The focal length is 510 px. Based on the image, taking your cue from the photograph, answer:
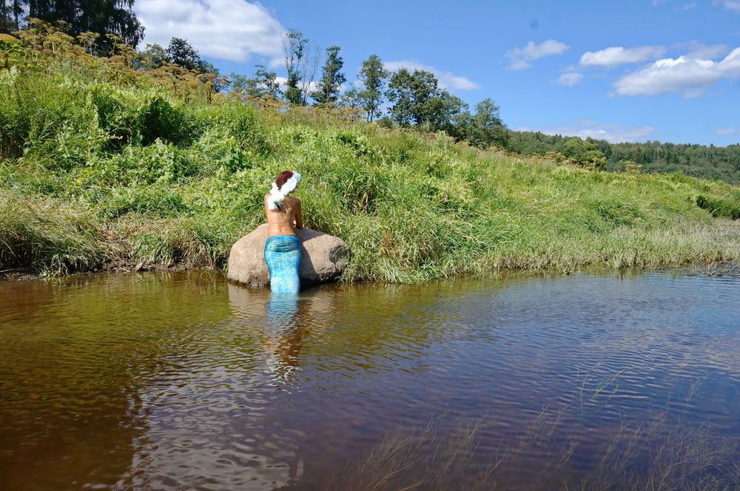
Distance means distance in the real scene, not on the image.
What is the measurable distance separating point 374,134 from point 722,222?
13.3 meters

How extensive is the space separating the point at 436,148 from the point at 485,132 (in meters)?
38.5

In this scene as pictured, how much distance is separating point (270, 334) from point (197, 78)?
13.3m

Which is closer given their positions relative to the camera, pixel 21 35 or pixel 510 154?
pixel 21 35

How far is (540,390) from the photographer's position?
368 centimetres

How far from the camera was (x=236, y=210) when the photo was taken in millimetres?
8961

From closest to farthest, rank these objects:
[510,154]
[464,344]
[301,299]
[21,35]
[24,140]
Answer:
[464,344] → [301,299] → [24,140] → [21,35] → [510,154]

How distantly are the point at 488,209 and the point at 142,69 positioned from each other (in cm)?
1129

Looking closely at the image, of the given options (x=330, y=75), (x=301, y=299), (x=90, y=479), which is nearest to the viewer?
(x=90, y=479)

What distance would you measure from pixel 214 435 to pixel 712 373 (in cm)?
380

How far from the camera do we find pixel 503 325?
5.41 metres

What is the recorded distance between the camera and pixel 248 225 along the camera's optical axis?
28.5ft

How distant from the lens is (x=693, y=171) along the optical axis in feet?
222

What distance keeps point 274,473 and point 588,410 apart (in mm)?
2113

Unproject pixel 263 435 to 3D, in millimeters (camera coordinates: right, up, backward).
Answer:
(-626, -1115, -2971)

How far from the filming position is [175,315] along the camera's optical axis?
18.5 ft

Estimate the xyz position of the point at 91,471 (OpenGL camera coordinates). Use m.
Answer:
(-1.41, -1.15, -2.57)

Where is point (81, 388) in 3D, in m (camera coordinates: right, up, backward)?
(-2.04, -1.01, -3.60)

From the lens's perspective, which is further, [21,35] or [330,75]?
[330,75]

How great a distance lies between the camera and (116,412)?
10.6 ft

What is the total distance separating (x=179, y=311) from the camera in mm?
5793

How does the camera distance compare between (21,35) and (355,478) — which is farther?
(21,35)

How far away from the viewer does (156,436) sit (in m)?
2.95
